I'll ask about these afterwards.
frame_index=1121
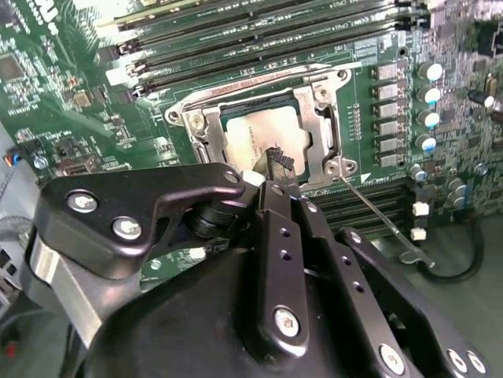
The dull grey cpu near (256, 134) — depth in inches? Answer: 6.8 inches
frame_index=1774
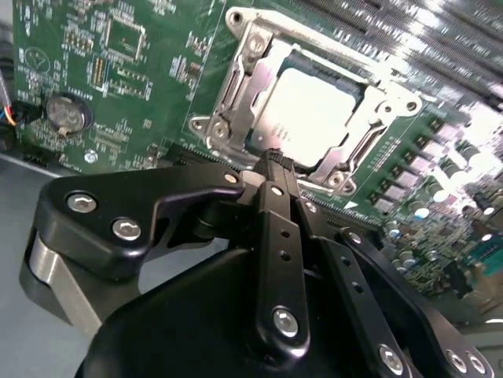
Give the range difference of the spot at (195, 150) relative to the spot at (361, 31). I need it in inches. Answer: 1.6 inches
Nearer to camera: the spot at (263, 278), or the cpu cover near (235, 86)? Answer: the spot at (263, 278)
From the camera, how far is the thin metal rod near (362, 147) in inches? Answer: 6.4 inches
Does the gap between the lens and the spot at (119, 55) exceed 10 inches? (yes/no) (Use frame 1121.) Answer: no
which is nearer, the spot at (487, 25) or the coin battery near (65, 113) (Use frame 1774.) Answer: the spot at (487, 25)
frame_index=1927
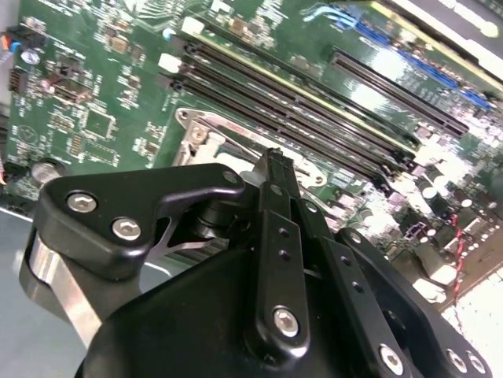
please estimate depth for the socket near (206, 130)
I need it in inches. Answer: 7.2 inches
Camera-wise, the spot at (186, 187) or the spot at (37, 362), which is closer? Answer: the spot at (186, 187)
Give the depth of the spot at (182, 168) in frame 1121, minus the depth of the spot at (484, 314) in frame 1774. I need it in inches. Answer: -3.6 inches
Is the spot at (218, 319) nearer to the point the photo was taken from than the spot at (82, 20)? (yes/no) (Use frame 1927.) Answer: yes
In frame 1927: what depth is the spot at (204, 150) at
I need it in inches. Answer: 7.4 inches
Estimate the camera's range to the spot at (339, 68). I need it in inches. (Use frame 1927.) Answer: 6.3 inches
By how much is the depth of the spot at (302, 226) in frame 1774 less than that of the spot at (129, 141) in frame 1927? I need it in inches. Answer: 3.2 inches
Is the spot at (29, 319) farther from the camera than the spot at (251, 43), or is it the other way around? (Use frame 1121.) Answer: the spot at (29, 319)
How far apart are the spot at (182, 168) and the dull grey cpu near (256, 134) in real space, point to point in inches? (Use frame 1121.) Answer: 3.0 inches
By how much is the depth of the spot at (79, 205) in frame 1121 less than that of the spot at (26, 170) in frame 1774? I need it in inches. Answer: 4.4 inches
